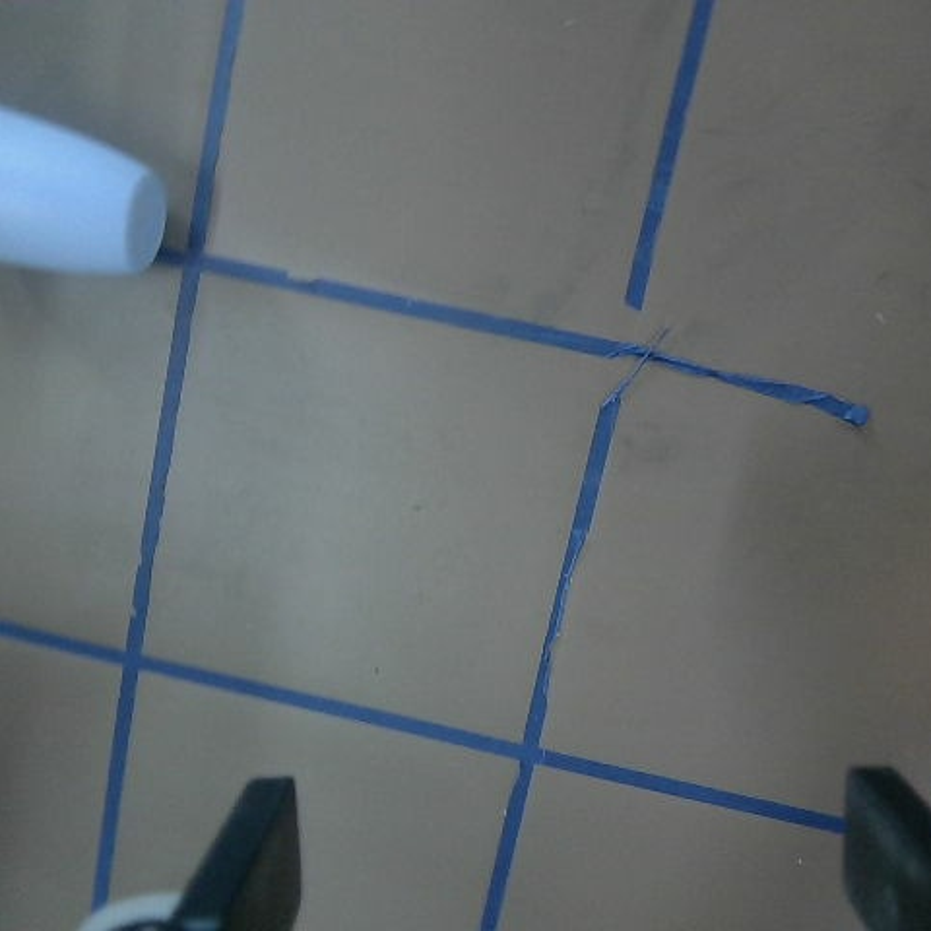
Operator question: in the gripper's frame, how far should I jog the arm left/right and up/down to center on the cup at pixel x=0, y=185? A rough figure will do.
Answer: 10 inches to the left; 7 inches up.
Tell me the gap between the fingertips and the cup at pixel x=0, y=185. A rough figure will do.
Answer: Roughly 17 inches.
